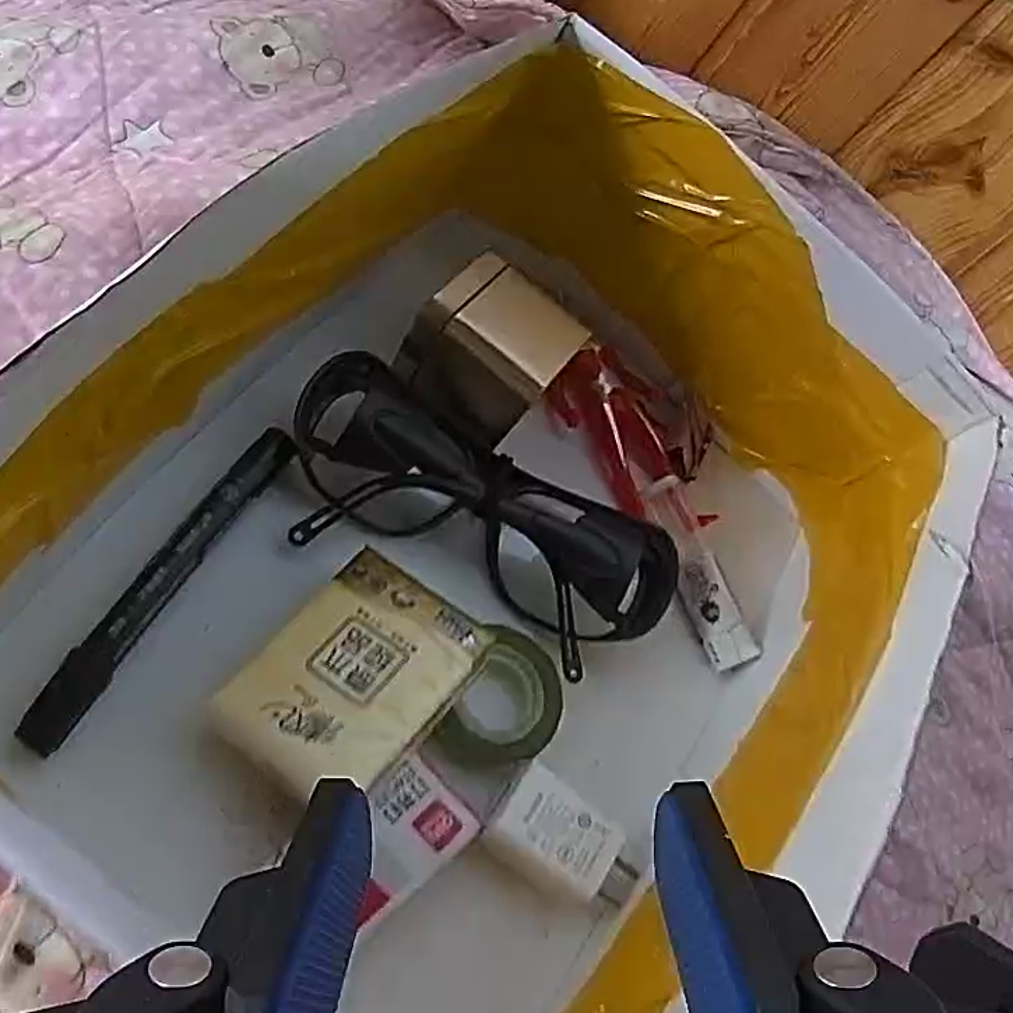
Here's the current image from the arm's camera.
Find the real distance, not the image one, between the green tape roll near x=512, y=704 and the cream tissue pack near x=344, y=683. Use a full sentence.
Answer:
In the real scene, the green tape roll and the cream tissue pack are separated by 2.8 in, point to point.
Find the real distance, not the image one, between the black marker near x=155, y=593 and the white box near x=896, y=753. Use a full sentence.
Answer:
In the real scene, the black marker and the white box near x=896, y=753 are separated by 8.7 in, point to point.
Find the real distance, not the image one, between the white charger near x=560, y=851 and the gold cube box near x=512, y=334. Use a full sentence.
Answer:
In the real scene, the white charger and the gold cube box near x=512, y=334 are separated by 6.9 in, point to point.
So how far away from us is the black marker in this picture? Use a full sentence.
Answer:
The distance from the camera to the black marker is 10.0 in.
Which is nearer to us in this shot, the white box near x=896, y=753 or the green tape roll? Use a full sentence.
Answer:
Between the white box near x=896, y=753 and the green tape roll, the one closer to the camera is the white box.
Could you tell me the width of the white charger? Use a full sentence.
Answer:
To grasp the white charger, the gripper must open about 1.2 in.
